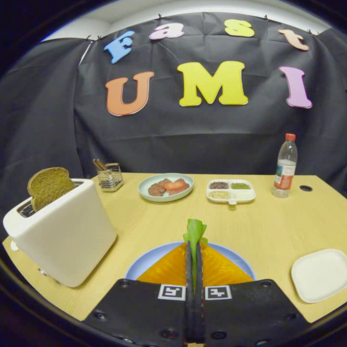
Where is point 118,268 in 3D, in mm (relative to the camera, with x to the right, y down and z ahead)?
(-124, 215, 241)

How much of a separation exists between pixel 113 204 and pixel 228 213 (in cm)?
38.9

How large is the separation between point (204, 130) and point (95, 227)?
2.223 ft

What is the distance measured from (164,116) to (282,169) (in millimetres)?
630

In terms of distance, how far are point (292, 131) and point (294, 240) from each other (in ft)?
2.205

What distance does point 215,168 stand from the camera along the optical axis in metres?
0.793

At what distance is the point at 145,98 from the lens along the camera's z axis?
0.759m

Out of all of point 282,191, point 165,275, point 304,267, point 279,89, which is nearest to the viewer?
point 165,275

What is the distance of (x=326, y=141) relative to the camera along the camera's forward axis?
52.6 cm

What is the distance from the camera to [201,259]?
101mm

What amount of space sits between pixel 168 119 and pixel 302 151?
0.764 meters

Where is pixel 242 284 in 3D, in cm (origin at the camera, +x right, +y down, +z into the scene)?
(3.4, 7.0, 5.7)

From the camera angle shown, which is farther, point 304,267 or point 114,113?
point 114,113

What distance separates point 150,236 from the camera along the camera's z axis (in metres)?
0.341

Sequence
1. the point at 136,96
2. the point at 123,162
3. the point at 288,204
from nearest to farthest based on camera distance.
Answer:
the point at 288,204
the point at 136,96
the point at 123,162

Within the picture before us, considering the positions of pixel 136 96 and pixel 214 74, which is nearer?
pixel 214 74

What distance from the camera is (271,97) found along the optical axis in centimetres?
58.1

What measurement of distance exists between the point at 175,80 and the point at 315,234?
0.937 m

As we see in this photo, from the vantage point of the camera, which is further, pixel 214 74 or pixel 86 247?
pixel 214 74

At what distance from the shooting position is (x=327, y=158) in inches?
21.73

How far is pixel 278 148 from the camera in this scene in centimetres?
66.3

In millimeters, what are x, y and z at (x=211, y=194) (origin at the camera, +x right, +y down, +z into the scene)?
(124, 79, 494)

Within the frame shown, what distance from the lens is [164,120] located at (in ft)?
2.539
